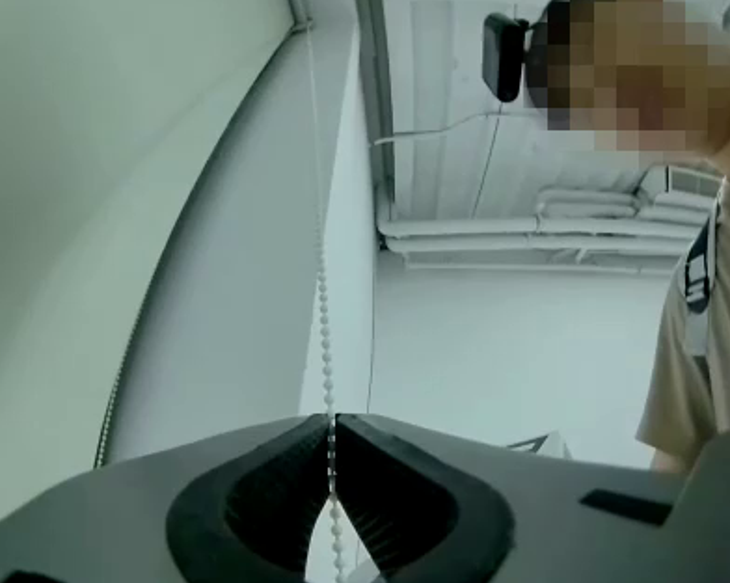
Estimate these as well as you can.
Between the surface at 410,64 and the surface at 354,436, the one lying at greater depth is the surface at 410,64.
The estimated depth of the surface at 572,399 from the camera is 1611 millimetres.
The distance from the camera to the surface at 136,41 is 181 millimetres.
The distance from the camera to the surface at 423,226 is 1683 millimetres.
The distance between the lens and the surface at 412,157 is 1444 millimetres.
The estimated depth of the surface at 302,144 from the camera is 400 millimetres.
